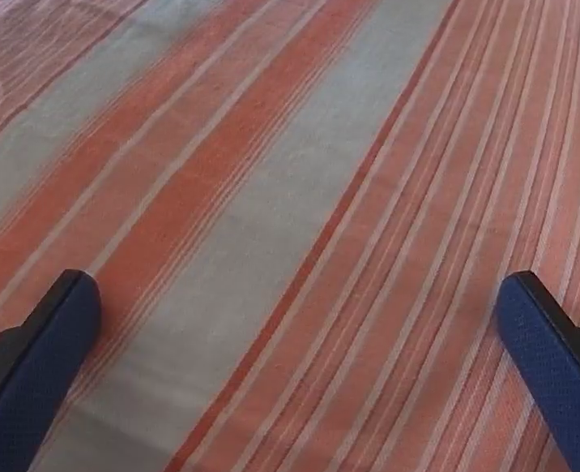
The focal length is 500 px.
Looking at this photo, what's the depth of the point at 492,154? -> Approx. 13.4 cm
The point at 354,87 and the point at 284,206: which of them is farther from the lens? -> The point at 354,87
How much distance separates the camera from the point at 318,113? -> Approx. 14.5 cm
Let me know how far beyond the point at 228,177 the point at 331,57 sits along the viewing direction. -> Approx. 2.3 cm
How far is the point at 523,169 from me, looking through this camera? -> Approx. 13.0 cm
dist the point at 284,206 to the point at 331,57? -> Approx. 6.0 cm
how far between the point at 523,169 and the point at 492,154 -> Approx. 1.0 cm
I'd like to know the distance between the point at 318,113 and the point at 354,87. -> Approx. 1.6 cm
